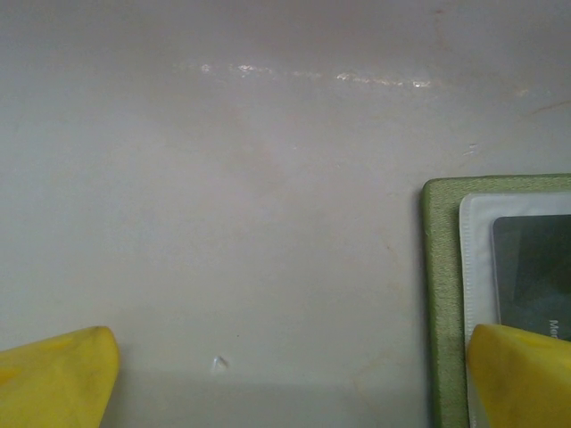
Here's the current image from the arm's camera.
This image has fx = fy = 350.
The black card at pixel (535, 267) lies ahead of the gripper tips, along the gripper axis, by 1.3 centimetres.
